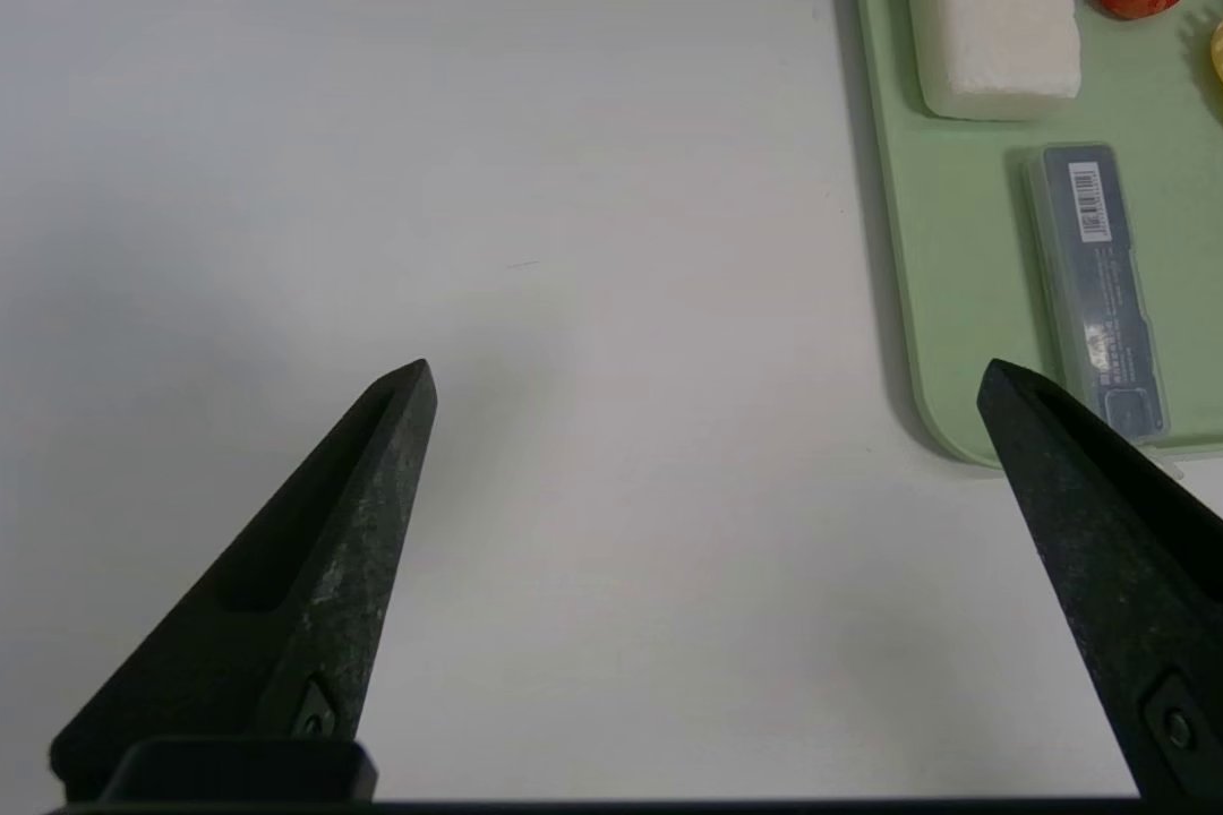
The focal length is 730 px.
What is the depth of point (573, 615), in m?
0.268
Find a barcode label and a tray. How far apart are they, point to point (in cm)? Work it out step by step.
Barcode label: pixel (1084, 171), depth ≈ 30.1 cm
Tray: pixel (1154, 109), depth ≈ 32.6 cm
Difference across the image ≈ 6.0 cm
Depth difference = 32.6 − 30.1 = 2.5 cm
Straight-line distance = √(difference across the image² + depth difference²) = √(6.0² + 2.5²) = 6.5 cm
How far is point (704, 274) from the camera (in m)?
0.293
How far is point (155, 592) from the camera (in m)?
0.253
